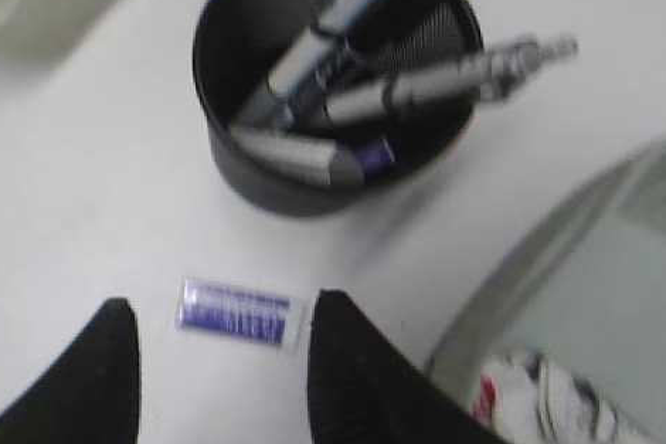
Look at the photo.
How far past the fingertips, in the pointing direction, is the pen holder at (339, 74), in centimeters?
Around 11.6 centimeters forward.
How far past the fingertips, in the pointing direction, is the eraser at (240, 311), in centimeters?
Around 13.6 centimeters forward.
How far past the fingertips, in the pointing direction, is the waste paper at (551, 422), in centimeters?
Around 8.9 centimeters forward.
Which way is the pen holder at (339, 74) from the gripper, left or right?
Right, that's it.
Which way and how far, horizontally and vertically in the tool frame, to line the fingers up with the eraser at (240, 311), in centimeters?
It's 0.7 centimeters right and 8.2 centimeters down in the gripper's frame.
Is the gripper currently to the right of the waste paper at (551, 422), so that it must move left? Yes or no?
No
